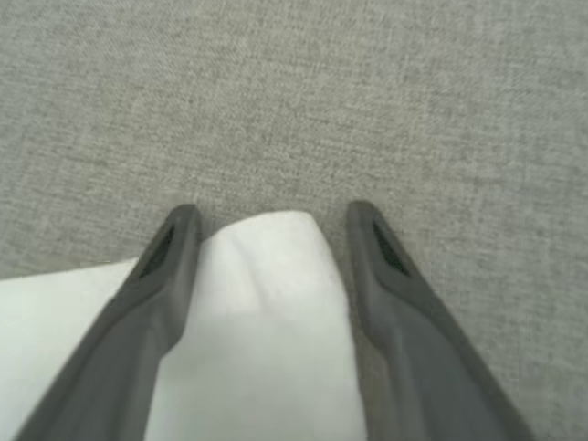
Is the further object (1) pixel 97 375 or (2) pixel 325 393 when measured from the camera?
(2) pixel 325 393

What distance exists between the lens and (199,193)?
103 millimetres

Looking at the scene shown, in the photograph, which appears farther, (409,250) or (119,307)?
(409,250)

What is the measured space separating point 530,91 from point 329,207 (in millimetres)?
54

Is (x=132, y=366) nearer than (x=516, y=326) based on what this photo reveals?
Yes

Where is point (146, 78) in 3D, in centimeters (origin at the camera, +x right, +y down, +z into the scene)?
(-3.8, -3.7, 11.2)

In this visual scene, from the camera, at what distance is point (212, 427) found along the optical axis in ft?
0.303

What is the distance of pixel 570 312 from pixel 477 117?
0.045 meters

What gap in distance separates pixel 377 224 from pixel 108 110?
72 mm

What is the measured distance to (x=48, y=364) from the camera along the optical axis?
0.315 ft

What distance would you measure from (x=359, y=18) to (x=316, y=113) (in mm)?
30

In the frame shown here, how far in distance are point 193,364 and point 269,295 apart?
21mm

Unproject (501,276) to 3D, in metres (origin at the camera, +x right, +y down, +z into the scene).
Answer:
(0.042, 0.011, 0.096)

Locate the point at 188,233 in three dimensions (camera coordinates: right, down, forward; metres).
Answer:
(-0.022, 0.003, 0.094)

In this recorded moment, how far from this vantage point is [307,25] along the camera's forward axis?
4.47 inches

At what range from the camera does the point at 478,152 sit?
0.336 ft

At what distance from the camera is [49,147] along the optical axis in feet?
0.356

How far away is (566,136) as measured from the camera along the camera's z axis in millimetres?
103

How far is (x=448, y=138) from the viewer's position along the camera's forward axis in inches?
4.08

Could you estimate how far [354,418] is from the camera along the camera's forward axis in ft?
0.302

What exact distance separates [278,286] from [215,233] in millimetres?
18
